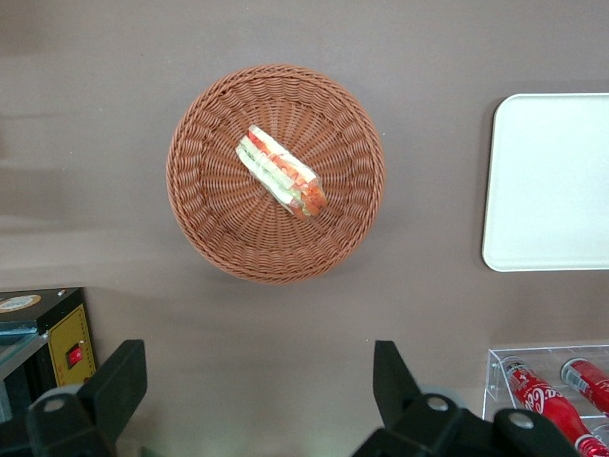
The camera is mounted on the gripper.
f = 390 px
Q1. Does the end effector need a leftward or rightward shift to align with the round reddish-brown basket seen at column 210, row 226?
A1. Left.

Q2. Camera distance of the round reddish-brown basket?
A2. 22.2 inches.

